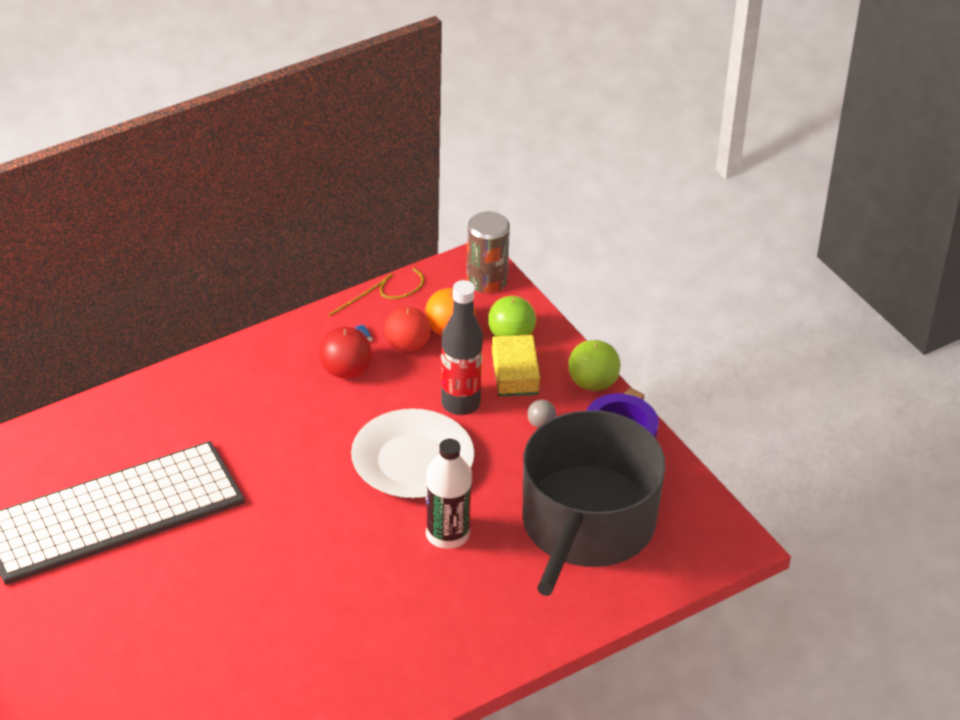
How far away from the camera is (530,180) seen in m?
4.943

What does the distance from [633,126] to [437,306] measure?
5.687 ft

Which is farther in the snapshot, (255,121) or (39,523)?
(255,121)

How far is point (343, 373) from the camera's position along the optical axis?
3.401m

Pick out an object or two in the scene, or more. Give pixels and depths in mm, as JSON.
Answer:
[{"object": "pot", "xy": [590, 490], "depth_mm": 3277}, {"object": "keyboard", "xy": [114, 510], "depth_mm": 3209}]

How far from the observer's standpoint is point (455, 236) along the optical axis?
480.2 cm

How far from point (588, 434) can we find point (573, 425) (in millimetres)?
31

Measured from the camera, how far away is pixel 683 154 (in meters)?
5.022

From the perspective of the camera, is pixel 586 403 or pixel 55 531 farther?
pixel 586 403

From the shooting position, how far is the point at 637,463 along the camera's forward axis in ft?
10.710

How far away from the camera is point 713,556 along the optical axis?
3197 millimetres

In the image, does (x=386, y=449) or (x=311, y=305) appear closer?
(x=386, y=449)

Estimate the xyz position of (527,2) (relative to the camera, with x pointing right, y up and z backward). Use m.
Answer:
(0.114, 0.859, -5.429)

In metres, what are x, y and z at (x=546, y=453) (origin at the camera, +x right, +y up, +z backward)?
(0.096, -0.135, -3.260)

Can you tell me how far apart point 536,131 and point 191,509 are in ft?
6.766

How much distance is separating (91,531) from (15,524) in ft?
0.360

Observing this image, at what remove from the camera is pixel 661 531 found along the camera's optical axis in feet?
10.592

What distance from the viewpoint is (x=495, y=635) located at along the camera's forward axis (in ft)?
10.117
